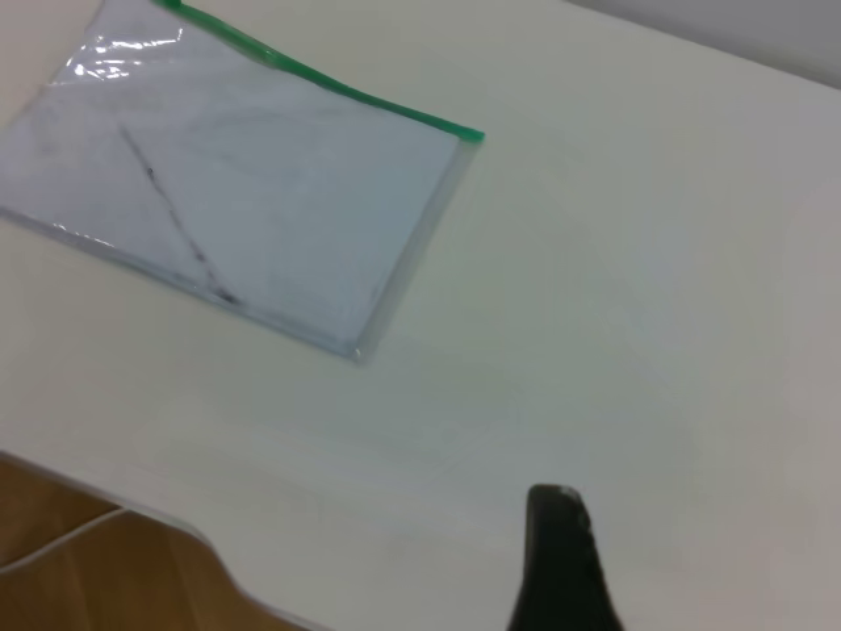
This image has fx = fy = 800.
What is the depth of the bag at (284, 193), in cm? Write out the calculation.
Actual size: about 32.8 cm
Edges: (41, 86), (422, 254)
Apparent size = sqrt((422 - 41)^2 + (254 - 86)^2) = 416 px
Distance from the camera = focal length * actual size / apparent size = 800 * 32.8 / 416 = 63.1 cm
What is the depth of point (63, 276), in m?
0.543
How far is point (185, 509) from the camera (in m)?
0.467
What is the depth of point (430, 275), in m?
0.572
